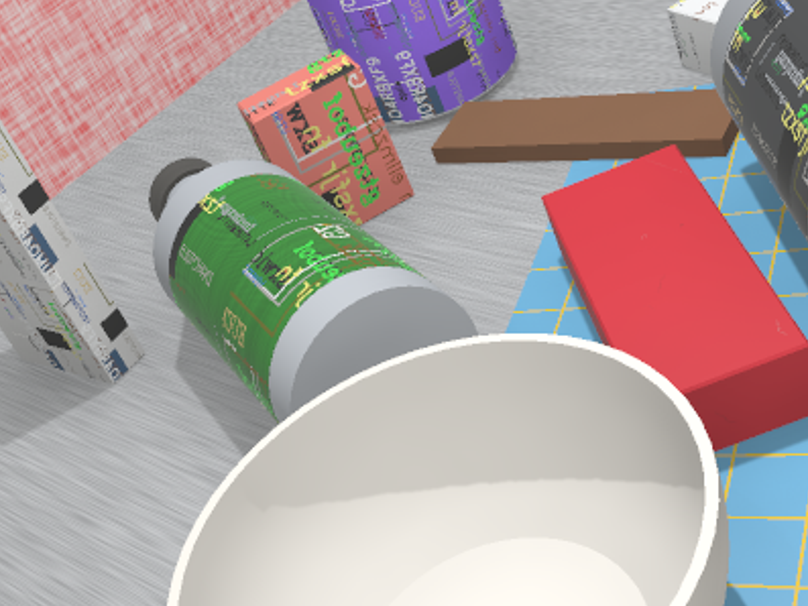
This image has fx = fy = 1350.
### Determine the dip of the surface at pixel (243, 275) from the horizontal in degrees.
28°

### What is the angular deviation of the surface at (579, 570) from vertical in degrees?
90°

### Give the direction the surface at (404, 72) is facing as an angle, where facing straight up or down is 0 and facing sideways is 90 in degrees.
90°

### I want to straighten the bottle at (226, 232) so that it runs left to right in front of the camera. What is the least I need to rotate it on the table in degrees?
60°

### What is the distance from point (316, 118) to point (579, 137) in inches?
3.7 inches

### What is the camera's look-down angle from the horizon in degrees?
34°

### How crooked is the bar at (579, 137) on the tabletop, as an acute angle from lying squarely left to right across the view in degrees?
28°

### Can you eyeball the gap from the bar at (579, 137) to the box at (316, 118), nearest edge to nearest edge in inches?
0.6 inches

